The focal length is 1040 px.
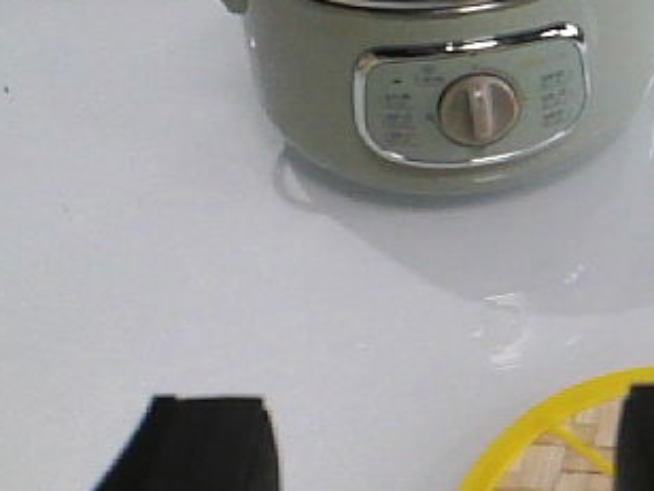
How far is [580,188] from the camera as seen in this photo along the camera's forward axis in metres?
0.59

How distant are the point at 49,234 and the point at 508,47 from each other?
292 mm

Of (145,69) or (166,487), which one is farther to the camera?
(145,69)

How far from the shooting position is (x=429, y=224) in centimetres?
58.5

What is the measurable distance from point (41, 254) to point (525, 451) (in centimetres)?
30.7

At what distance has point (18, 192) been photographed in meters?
0.65

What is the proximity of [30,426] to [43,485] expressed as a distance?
3.6cm

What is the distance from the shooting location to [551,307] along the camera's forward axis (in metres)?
0.53

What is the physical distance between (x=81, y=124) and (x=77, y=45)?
0.304ft

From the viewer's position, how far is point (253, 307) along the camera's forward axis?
56.1 cm

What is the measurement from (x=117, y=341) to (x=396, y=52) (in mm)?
208

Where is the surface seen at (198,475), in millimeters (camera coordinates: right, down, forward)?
(-11, 20, 93)

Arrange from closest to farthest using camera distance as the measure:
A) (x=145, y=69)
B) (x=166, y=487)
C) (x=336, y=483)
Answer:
(x=166, y=487)
(x=336, y=483)
(x=145, y=69)

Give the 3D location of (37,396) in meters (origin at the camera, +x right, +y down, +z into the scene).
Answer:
(-0.142, 0.074, 0.542)

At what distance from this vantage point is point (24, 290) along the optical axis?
595mm

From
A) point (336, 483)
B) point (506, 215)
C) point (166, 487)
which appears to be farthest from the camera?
point (506, 215)

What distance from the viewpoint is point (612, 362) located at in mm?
502

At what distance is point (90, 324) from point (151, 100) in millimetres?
191

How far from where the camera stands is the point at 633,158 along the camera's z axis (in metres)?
0.60

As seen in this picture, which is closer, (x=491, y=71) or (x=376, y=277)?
(x=491, y=71)

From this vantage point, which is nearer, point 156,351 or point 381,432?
point 381,432

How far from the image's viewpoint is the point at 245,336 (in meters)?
0.55

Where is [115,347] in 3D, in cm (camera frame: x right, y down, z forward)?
(-10.8, 5.2, 55.5)
